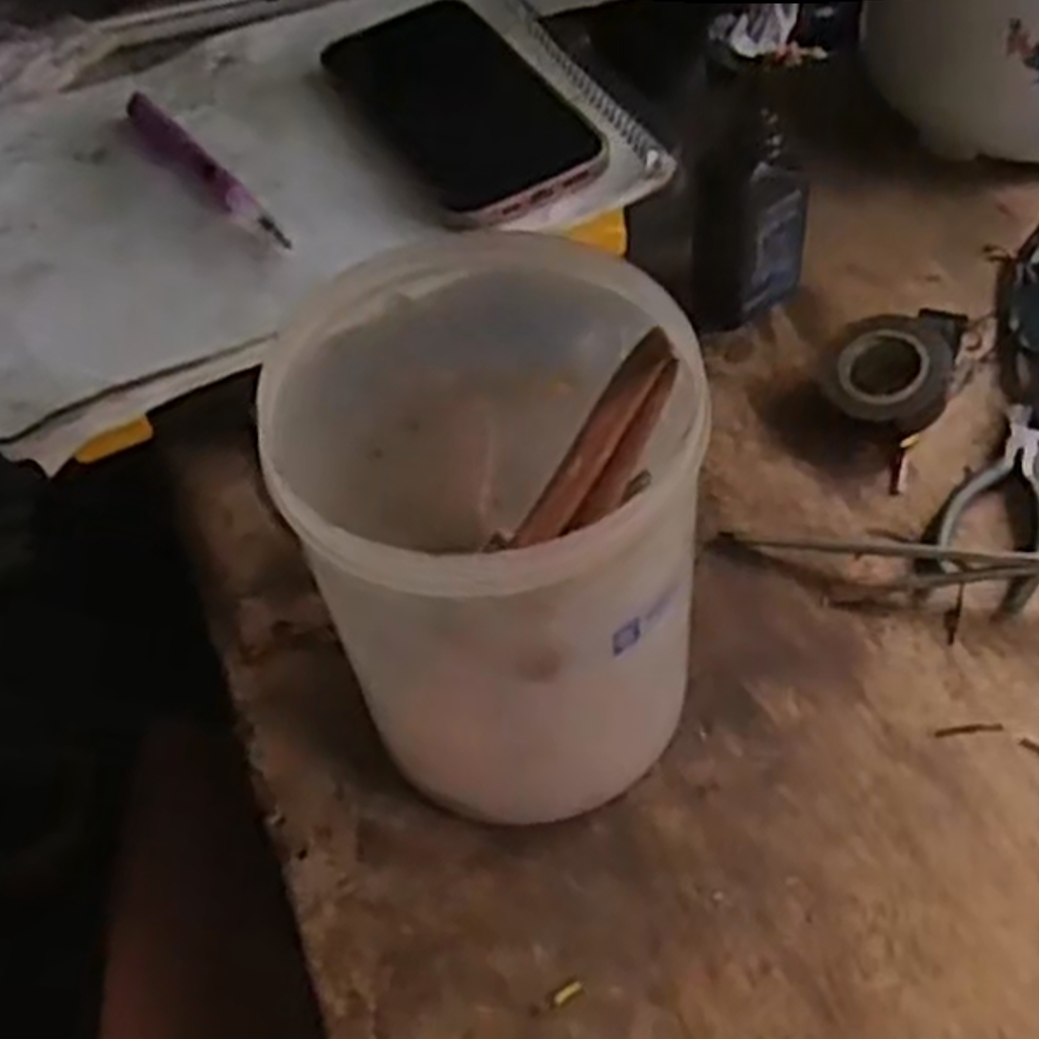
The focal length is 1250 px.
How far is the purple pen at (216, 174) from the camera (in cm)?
57.3
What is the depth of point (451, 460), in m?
0.382
